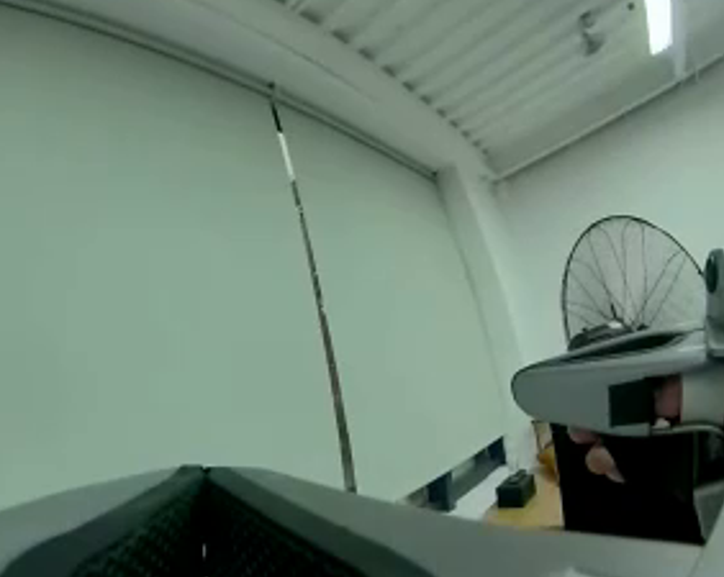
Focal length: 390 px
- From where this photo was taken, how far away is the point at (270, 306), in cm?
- Approx. 132.0 cm
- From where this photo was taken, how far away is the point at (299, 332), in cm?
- Approx. 139.7 cm
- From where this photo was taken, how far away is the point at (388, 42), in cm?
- Approx. 219.3 cm
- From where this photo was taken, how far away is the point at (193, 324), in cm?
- Approx. 104.0 cm
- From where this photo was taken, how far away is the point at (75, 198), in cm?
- Approx. 83.6 cm
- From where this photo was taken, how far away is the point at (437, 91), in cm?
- Approx. 276.4 cm
